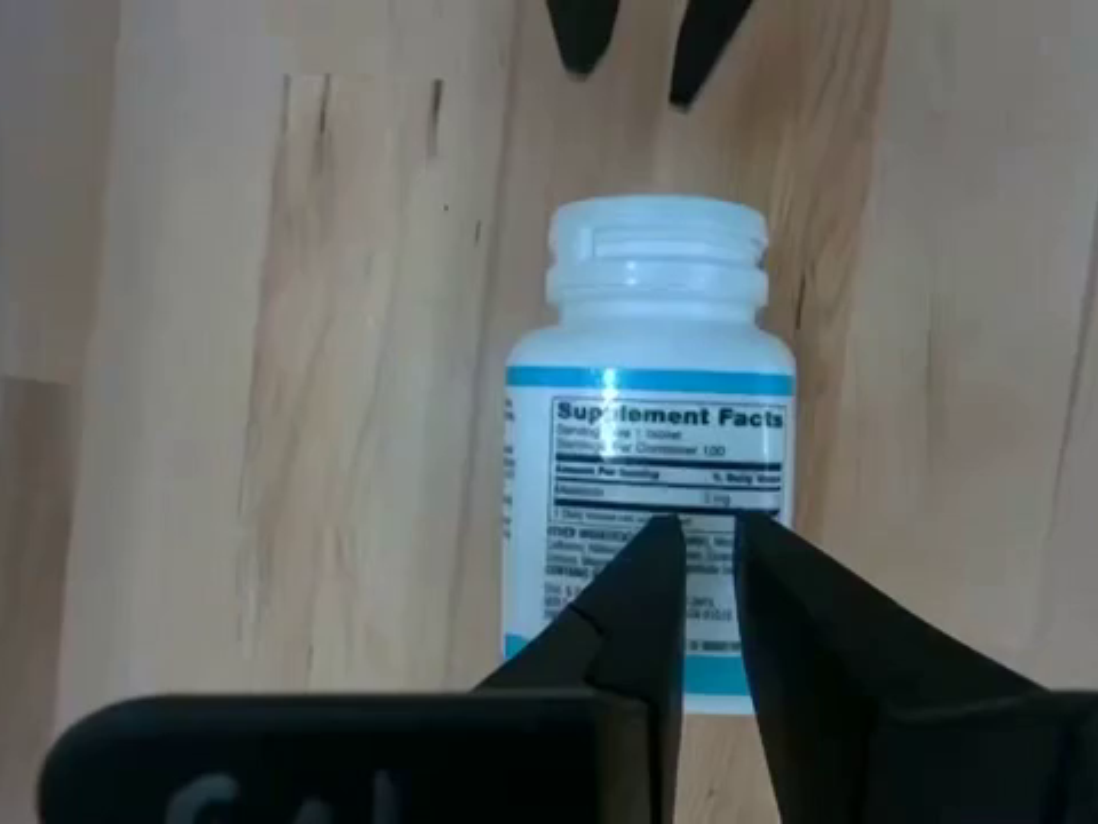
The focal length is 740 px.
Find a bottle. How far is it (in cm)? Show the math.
Position in the image: (648, 385)
Opposite edges: (506, 450), (792, 456)
Size in pixels = √((792 - 506)² + (456 - 450)²) = 286 px
True size ≈ 4.7 cm
Depth = focal length · true size / size in pixels = 740 · 4.7 / 286 = 12.2 cm
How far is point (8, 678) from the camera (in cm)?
18.4
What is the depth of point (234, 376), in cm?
17.2
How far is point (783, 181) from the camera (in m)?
0.15
